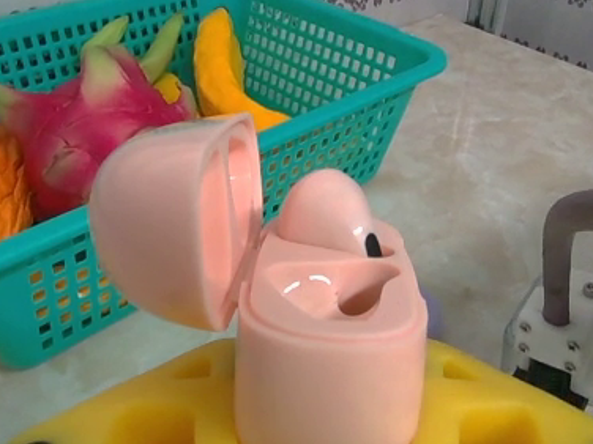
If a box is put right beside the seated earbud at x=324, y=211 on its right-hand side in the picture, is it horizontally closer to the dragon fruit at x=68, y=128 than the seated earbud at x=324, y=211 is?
no
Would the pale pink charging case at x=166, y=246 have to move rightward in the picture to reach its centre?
yes
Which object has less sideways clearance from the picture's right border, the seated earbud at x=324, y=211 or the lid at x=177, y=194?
the seated earbud
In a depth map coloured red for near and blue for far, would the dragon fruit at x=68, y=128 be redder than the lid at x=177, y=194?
no
